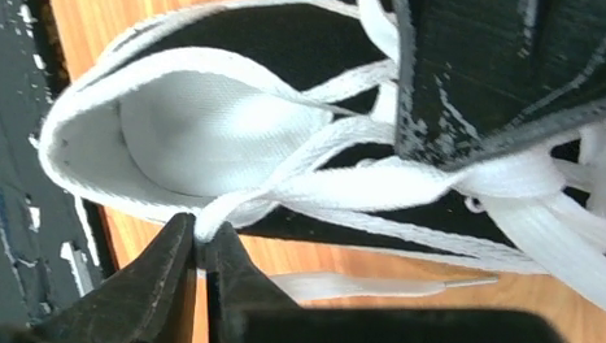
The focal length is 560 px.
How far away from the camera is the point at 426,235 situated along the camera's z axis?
0.152 m

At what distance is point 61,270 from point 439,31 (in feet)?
0.857

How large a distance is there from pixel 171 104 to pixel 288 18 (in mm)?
65

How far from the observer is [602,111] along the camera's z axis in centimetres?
8.5

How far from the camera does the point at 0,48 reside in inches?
10.51

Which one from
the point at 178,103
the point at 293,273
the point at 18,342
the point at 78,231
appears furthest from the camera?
the point at 78,231

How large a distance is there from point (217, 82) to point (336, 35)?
0.053 metres

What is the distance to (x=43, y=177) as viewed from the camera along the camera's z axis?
0.281 m

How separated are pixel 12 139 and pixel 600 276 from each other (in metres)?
0.272

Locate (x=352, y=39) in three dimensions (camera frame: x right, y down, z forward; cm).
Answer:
(1.2, -3.4, 14.8)

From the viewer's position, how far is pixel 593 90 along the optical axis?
86 mm

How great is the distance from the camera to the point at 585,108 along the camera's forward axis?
87 mm

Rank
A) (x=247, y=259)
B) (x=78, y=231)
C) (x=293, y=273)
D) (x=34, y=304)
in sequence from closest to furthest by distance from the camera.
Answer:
(x=247, y=259)
(x=293, y=273)
(x=78, y=231)
(x=34, y=304)

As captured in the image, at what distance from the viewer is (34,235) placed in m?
0.294

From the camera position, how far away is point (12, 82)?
0.887 ft

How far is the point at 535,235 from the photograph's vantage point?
0.117m

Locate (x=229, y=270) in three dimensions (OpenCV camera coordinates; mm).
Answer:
(-14, 18, 103)

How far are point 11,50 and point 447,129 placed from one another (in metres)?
0.240

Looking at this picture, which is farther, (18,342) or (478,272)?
(478,272)

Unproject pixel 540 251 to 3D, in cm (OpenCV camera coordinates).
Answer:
(4.6, 1.6, 11.8)

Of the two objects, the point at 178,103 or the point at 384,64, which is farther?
the point at 178,103

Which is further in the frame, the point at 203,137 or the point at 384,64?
the point at 203,137

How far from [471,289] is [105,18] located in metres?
0.189
